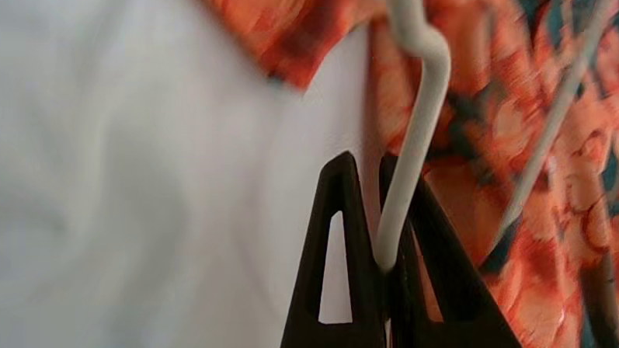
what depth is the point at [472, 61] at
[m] 0.245 m
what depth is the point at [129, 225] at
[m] 0.152 m
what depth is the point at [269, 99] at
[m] 0.192 m
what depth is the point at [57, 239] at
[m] 0.138 m
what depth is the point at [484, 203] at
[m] 0.275 m
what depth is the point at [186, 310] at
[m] 0.163 m
